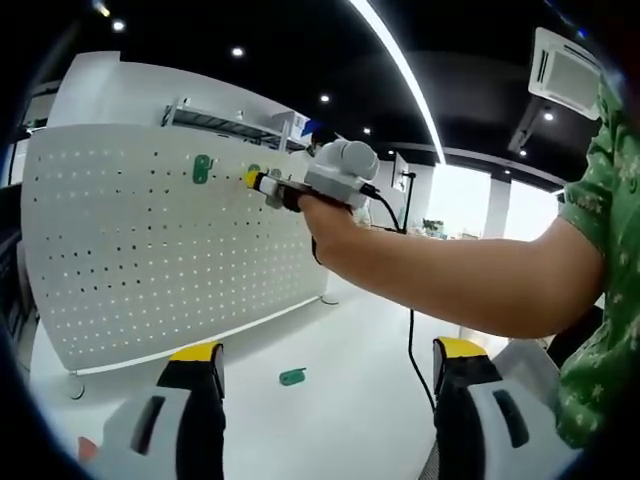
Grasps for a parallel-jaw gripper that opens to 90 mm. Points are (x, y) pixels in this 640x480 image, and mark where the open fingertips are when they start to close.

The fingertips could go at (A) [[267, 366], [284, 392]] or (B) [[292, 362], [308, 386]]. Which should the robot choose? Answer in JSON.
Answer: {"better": "B", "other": "slips"}

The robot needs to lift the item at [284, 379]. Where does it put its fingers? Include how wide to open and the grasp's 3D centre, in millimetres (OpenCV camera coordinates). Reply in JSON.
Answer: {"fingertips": [[270, 382], [313, 373]], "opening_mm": 79, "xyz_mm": [-55, 222, 300]}

